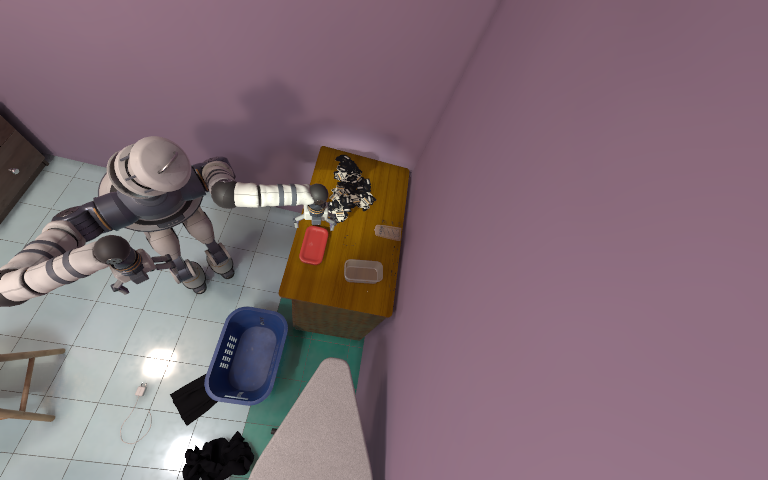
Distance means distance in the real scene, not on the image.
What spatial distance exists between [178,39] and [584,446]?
5.446 ft

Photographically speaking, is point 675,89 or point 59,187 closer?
point 675,89

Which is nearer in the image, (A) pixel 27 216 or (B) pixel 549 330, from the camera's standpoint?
(B) pixel 549 330

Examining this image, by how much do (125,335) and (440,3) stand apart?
83.45 inches

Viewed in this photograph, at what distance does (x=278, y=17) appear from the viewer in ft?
3.67

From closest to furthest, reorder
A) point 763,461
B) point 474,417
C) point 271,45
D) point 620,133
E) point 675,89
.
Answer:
point 763,461, point 675,89, point 620,133, point 474,417, point 271,45

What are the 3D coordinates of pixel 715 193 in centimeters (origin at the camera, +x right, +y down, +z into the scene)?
(30.7, -4.3, 30.3)

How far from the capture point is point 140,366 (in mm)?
1703

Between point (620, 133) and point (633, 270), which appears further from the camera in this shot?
point (620, 133)

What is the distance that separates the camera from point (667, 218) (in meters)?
0.34

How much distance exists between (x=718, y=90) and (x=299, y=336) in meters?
1.97

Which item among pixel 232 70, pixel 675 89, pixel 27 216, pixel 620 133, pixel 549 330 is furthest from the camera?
pixel 27 216

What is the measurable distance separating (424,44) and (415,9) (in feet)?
0.38

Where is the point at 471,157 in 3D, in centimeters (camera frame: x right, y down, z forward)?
(25.0, -23.6, 93.6)

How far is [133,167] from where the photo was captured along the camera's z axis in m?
0.82

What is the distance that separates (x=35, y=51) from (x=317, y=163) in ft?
4.05

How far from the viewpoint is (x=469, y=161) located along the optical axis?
3.098 ft

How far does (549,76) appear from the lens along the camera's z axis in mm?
627

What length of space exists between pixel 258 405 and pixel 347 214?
1151 millimetres

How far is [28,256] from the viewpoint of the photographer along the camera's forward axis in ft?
2.73

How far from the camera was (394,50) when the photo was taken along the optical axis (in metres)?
1.17

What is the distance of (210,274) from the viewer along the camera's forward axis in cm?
197.7

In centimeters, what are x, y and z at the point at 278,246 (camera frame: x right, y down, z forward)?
(-69.4, 4.3, 215.1)
